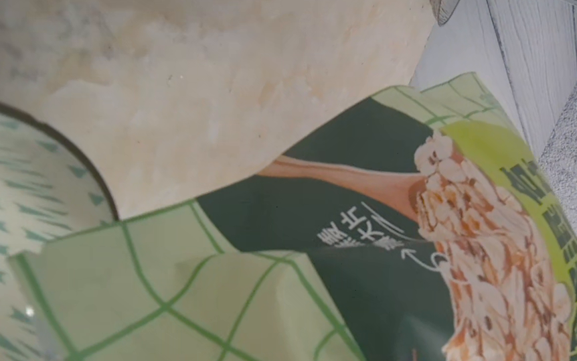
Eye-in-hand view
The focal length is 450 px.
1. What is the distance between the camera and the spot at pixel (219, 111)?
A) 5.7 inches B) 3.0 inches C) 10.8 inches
C
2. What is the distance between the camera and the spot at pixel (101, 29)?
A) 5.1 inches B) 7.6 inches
B
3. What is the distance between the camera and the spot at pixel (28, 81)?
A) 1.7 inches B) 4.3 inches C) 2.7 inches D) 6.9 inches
D
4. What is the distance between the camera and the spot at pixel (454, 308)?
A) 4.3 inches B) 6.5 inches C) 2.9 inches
A
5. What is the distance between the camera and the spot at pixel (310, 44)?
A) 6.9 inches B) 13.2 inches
B
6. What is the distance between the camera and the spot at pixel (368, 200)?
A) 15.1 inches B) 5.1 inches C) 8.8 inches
B
